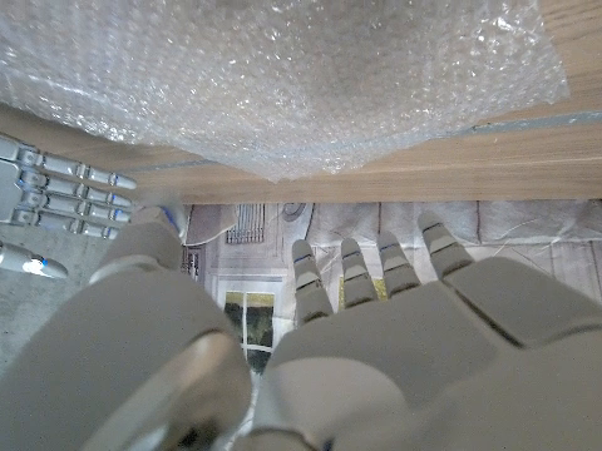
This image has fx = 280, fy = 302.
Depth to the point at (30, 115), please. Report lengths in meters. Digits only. 0.393
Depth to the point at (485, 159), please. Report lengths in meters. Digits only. 0.334
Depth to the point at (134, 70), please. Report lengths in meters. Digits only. 0.258
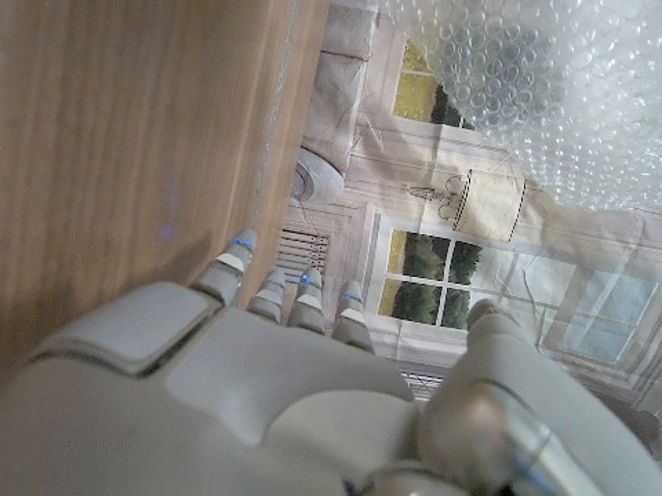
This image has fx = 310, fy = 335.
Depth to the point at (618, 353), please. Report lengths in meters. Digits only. 0.623
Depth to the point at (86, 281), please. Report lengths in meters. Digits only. 0.098
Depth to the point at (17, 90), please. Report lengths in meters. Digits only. 0.066
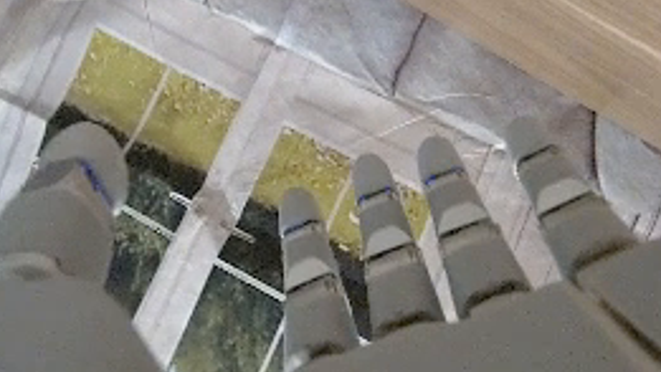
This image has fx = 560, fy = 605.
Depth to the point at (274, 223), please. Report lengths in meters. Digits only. 0.486
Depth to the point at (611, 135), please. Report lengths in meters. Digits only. 0.518
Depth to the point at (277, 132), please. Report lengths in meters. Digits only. 0.502
